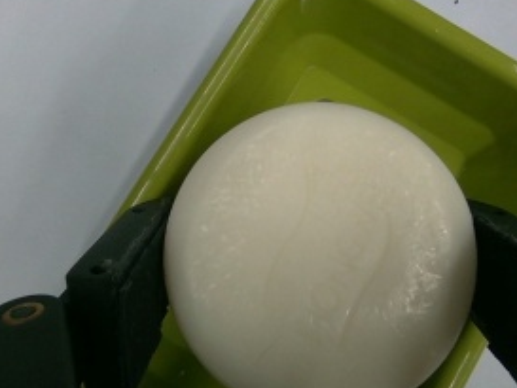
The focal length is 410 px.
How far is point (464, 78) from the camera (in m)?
0.115
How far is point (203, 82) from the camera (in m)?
0.107
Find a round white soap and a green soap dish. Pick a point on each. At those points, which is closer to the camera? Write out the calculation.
Round white soap: at (322, 256), depth ≈ 7.6 cm
Green soap dish: at (336, 40), depth ≈ 12.6 cm
Compare the depths: 7.6 < 12.6
Closer: round white soap
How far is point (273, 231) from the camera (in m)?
0.076
